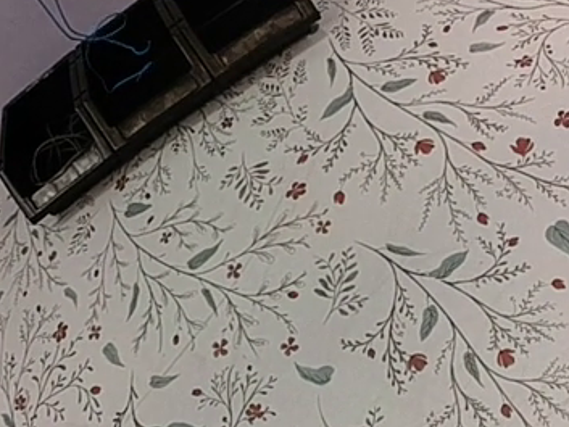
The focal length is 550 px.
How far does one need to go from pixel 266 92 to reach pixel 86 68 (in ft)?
0.717

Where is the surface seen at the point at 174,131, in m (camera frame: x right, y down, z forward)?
(-0.112, -0.084, 0.550)

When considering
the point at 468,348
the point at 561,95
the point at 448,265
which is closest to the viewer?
the point at 468,348

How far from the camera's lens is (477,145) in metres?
0.380

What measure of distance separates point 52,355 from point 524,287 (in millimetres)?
392

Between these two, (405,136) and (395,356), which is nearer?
(395,356)

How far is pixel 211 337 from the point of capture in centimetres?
39.1

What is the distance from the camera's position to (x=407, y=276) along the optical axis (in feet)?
1.147

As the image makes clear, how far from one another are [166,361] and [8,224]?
13.31 inches

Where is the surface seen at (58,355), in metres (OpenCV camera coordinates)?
(-0.201, 0.126, 0.450)

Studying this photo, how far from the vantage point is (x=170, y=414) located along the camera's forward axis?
0.369m

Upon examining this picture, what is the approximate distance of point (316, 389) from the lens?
1.094 feet

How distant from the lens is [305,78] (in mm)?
506

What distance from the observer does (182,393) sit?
14.73 inches

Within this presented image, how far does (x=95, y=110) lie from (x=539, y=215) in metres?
0.409

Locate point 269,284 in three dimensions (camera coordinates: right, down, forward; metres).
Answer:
(-0.010, 0.051, 0.394)

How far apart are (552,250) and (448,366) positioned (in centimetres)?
9.6

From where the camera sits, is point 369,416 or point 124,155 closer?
point 369,416

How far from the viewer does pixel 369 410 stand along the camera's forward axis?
0.311m

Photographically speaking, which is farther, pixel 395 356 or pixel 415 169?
pixel 415 169

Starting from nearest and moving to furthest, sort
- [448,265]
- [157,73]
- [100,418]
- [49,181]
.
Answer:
[448,265]
[100,418]
[49,181]
[157,73]

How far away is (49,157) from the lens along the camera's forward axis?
0.575 m

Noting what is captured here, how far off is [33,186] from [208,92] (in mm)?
216
